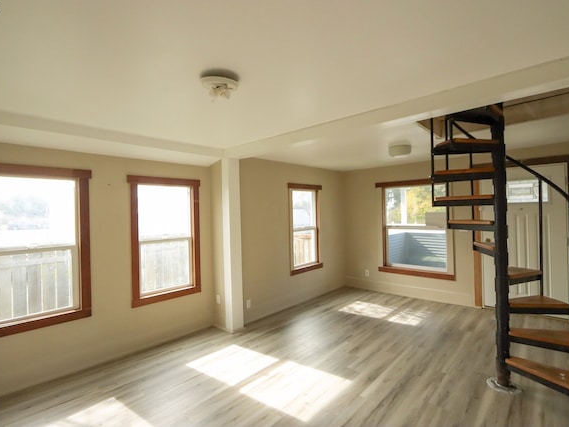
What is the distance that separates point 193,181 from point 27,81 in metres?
2.25

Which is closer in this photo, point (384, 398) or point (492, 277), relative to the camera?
point (384, 398)

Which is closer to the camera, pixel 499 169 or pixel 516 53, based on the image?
pixel 516 53

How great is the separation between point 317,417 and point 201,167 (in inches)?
123

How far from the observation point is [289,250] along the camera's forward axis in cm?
493

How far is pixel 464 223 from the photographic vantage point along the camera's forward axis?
292 centimetres

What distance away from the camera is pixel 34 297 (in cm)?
276

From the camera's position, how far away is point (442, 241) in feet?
17.1

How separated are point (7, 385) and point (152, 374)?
118 centimetres

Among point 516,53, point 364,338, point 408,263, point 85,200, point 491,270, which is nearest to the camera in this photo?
point 516,53

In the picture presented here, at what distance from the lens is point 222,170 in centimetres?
391

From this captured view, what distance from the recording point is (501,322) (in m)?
2.63

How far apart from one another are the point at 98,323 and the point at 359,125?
10.7ft

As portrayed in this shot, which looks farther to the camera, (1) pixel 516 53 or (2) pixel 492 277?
(2) pixel 492 277

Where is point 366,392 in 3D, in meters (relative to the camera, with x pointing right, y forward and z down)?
(0.69, 2.56, 1.51)

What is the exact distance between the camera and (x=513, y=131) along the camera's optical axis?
3377 millimetres

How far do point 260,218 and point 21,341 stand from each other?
293 centimetres

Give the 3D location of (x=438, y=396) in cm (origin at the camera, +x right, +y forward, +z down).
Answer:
(126, 251, 150)

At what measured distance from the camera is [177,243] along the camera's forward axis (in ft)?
12.7

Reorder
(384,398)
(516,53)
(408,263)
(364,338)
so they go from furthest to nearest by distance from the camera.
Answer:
(408,263), (364,338), (384,398), (516,53)

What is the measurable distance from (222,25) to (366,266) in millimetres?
5287

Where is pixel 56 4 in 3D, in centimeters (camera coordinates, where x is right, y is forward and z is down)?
(-87, 112, -80)

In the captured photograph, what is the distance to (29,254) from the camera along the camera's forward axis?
9.00 ft
